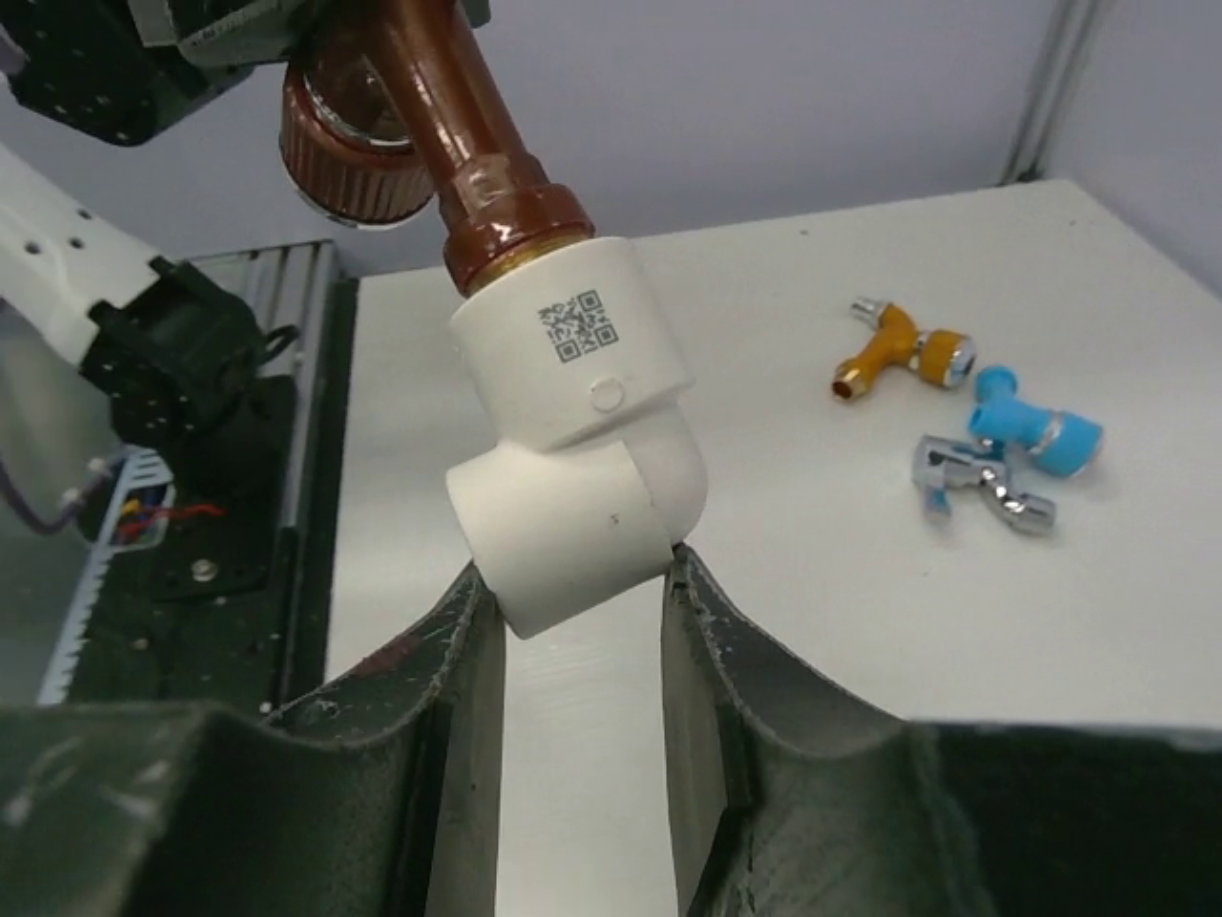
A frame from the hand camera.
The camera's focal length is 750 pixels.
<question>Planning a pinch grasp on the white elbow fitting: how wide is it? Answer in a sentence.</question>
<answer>The real-world width of the white elbow fitting is close to 4.5 cm.</answer>
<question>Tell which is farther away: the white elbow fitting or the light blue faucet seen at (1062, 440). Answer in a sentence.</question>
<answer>Comparing how far the white elbow fitting and the light blue faucet seen at (1062, 440) are from the camera, the farther is the light blue faucet.</answer>
